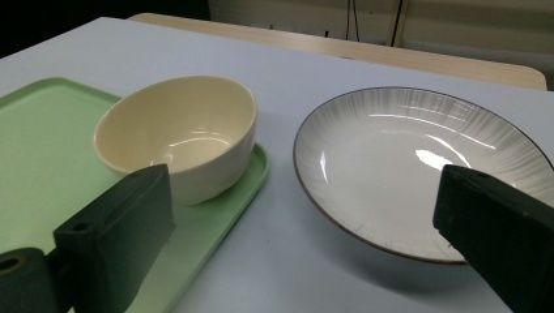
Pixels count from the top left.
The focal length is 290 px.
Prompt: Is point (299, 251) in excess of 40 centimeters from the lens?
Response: no

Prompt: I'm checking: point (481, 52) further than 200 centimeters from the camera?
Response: no

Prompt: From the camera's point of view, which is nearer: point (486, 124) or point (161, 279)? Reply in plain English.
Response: Of point (486, 124) and point (161, 279), nearest the camera position is point (161, 279).

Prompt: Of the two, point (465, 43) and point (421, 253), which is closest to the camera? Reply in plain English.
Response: Of point (421, 253) and point (465, 43), the one nearer the lens is point (421, 253).

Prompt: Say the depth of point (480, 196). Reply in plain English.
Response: The distance between the lens and point (480, 196) is 7.3 centimeters.

